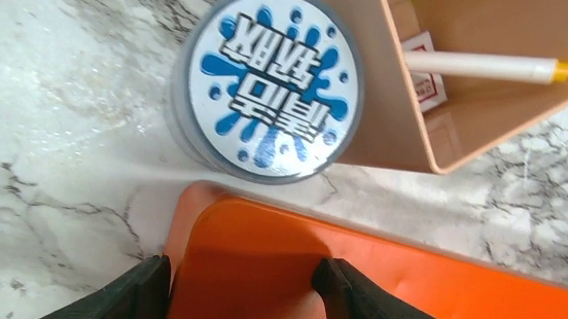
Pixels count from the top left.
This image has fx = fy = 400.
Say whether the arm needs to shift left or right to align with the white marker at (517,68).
right
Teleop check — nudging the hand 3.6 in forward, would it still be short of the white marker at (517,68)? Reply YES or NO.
NO
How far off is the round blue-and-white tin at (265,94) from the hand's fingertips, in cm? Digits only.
6.2
